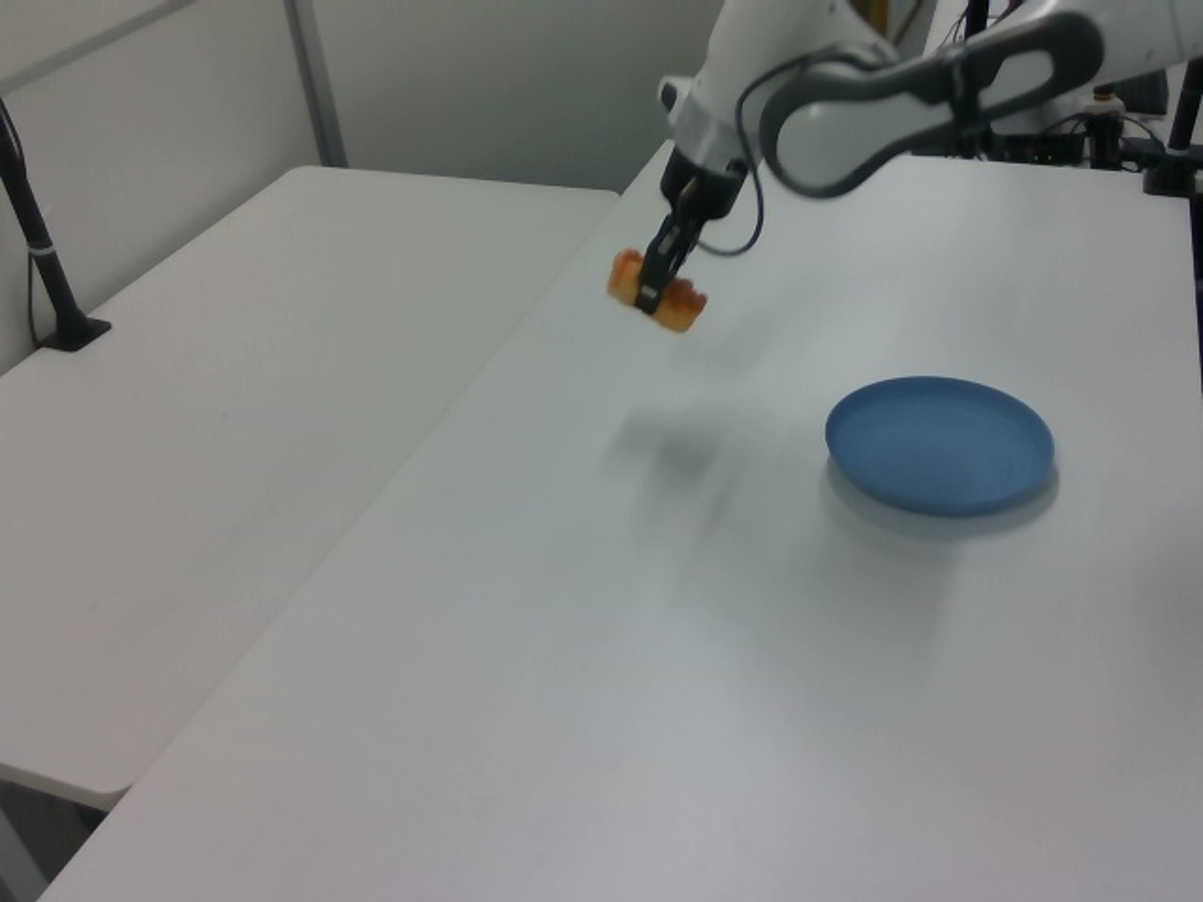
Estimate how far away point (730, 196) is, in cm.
108.2
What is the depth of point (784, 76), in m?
0.984
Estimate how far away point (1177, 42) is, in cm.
84.9
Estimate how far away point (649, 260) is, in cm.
110.6
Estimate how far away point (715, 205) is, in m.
1.083
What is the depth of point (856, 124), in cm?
89.3
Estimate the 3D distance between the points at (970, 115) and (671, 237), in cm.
31.3
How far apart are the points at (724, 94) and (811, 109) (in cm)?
12.7
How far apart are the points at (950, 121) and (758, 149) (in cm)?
20.5
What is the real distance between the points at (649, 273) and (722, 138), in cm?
16.2
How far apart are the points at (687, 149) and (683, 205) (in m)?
0.057
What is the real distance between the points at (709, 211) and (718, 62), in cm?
14.4
